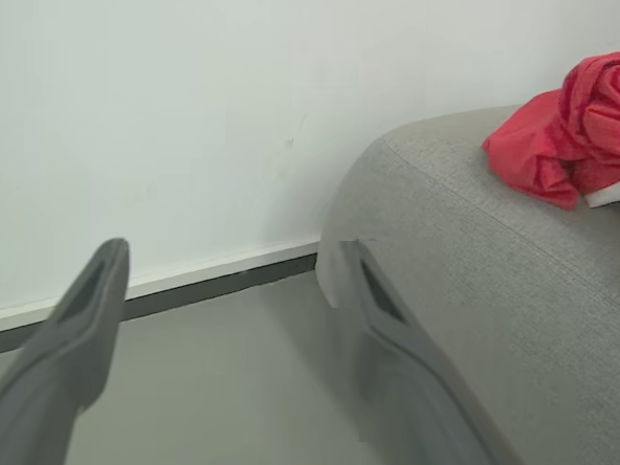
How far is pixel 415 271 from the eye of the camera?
1.746 ft

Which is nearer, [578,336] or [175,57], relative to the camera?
[578,336]

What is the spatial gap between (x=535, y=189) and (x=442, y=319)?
0.480 feet

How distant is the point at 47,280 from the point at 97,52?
288mm

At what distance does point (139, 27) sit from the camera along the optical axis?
19.88 inches

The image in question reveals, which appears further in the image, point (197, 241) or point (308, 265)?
point (308, 265)

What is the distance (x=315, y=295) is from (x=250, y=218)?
0.581 ft

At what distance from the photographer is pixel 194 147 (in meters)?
0.616

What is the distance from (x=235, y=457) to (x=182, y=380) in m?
0.123

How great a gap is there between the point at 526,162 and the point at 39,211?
0.503m

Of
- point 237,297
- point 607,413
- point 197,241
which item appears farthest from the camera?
point 237,297

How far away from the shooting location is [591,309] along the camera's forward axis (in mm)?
424

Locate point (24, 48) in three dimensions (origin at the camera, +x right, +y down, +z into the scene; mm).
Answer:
(-274, -180, 450)

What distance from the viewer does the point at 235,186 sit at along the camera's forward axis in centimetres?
68.6

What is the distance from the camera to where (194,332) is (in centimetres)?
70.7

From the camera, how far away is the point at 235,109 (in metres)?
0.623

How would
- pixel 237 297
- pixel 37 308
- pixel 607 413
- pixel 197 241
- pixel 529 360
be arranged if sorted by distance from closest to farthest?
pixel 607 413
pixel 529 360
pixel 37 308
pixel 197 241
pixel 237 297

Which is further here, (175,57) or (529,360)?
(175,57)

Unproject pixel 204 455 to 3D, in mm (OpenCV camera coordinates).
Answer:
(-119, 257, 563)

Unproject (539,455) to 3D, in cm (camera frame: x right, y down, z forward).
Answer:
(19.2, 18.7, 44.7)

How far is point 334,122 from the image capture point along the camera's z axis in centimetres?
72.9

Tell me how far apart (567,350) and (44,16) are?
545 mm

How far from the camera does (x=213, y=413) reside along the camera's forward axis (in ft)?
2.003
